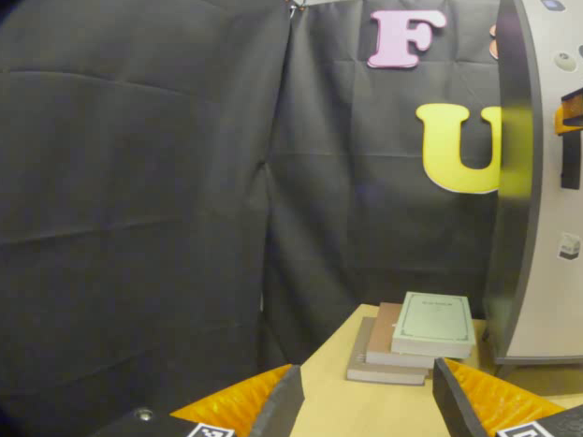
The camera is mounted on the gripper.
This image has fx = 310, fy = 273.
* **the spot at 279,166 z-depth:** 1072 millimeters.
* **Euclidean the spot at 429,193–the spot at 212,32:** 957 millimeters.
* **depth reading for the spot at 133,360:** 696 millimeters.
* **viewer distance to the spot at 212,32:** 802 millimeters.
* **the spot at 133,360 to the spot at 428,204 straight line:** 1064 millimeters.
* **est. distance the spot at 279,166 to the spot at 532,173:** 846 millimeters.
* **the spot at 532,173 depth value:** 348 millimeters.
